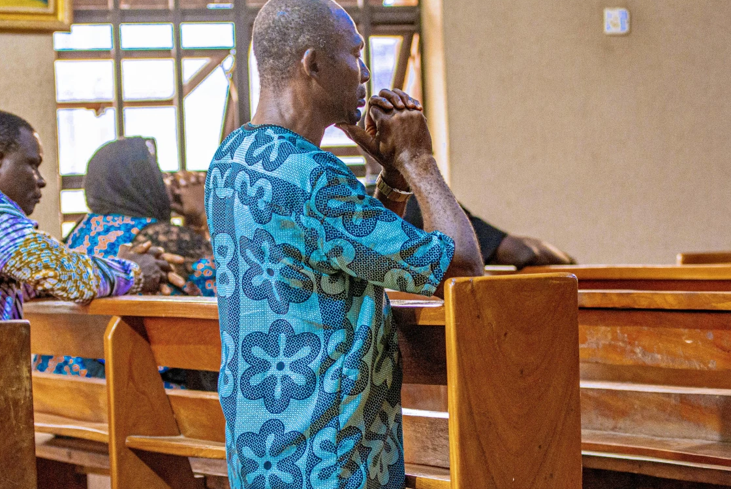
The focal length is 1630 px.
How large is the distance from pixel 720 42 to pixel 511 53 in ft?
3.92

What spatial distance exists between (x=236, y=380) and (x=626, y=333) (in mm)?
1059

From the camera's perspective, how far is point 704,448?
3.47m

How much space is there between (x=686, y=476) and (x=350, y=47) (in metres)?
1.26

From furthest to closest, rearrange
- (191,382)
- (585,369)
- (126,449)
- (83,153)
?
(83,153), (585,369), (191,382), (126,449)

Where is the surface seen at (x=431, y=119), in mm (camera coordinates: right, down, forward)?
(338, -639, 8473)

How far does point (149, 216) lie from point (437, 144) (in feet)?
12.0

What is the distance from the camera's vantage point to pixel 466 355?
2.68m

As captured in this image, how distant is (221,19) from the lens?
825cm

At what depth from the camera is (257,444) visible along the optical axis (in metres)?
2.75

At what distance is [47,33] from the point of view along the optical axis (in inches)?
288

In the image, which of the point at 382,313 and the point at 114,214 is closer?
the point at 382,313

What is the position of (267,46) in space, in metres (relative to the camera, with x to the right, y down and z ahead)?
(-0.17, -0.35, 2.90)

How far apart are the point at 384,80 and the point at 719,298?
546 centimetres

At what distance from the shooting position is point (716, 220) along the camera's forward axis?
866 centimetres

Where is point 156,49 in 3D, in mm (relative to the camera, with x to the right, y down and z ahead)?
(-1039, -968, 8164)

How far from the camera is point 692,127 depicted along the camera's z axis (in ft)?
28.3

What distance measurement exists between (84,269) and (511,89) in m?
4.85

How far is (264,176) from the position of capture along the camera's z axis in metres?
2.76

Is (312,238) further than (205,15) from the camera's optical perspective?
No

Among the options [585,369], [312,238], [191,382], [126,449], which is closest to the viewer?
[312,238]

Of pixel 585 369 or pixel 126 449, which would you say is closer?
pixel 126 449

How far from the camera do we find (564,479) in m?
2.77
